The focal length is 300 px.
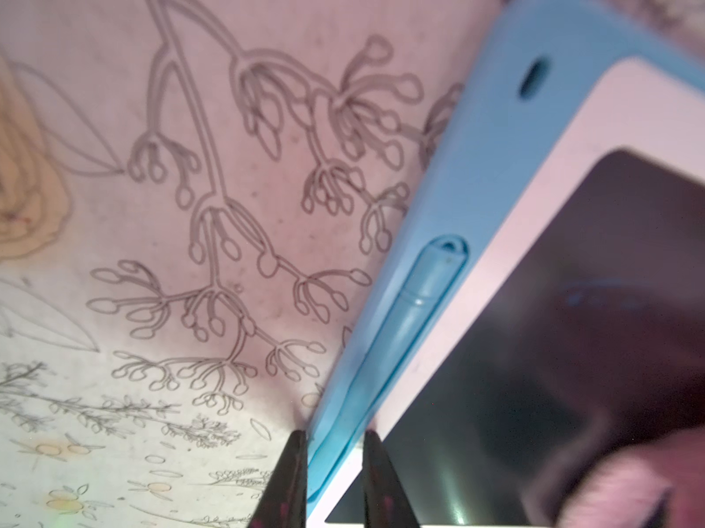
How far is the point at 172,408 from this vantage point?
0.084 meters

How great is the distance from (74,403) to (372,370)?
84 millimetres

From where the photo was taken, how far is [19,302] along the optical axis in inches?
2.33

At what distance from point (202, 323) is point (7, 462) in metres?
0.097

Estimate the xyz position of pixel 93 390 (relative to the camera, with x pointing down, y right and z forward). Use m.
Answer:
(0.032, -0.070, 0.076)

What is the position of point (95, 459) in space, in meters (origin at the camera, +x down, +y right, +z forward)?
(0.063, -0.088, 0.096)

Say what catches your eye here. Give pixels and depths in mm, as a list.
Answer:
- dark screen (617,297): 69 mm
- blue stylus (424,292): 65 mm

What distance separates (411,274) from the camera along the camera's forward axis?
0.204 ft

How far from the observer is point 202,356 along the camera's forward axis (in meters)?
0.073

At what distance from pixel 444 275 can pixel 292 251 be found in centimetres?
3.2

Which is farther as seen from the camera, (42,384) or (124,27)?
(42,384)

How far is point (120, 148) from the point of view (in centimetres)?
4.6

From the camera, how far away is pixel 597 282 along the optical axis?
66 millimetres

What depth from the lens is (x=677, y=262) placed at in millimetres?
64

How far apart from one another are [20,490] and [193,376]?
0.101m

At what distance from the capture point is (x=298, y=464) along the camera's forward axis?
0.247ft

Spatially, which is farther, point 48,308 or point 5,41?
point 48,308

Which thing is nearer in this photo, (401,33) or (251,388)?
(401,33)
